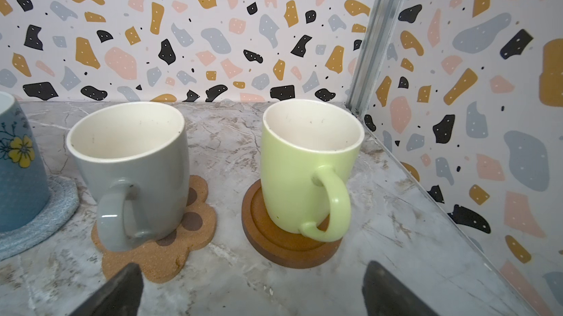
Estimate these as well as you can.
The grey cup at (137, 167) lies at a distance from the dark brown disc at (288, 245) of about 14.9 centimetres.
Along its longest axis, the grey cup measures 11.7 centimetres.
Comparing the dark brown disc and the grey cup, the more distant object is the dark brown disc.
Along the camera's viewing axis, the tan paw coaster is 20.1 centimetres out.
